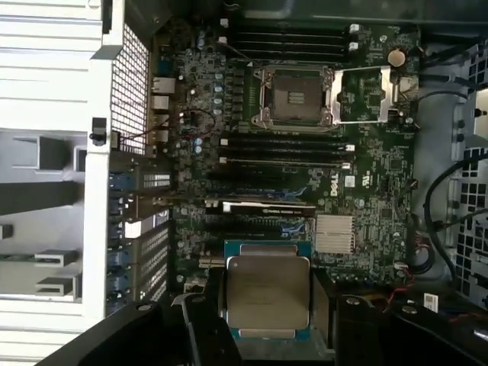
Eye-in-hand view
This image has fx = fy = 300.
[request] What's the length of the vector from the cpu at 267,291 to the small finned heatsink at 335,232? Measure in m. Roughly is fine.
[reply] 0.22 metres
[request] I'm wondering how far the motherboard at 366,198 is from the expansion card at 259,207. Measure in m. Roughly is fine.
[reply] 0.15 metres
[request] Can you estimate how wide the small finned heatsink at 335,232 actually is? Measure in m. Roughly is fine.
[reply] 0.05 metres
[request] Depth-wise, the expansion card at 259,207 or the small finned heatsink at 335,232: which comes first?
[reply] the expansion card
